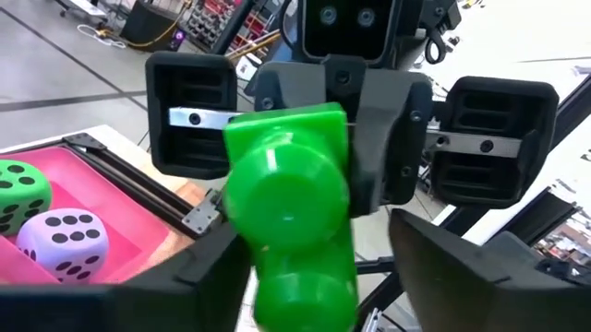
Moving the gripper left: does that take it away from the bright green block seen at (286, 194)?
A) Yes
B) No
B)
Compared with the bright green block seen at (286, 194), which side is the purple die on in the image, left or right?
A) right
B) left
B)
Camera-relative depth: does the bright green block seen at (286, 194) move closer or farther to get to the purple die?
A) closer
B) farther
B)
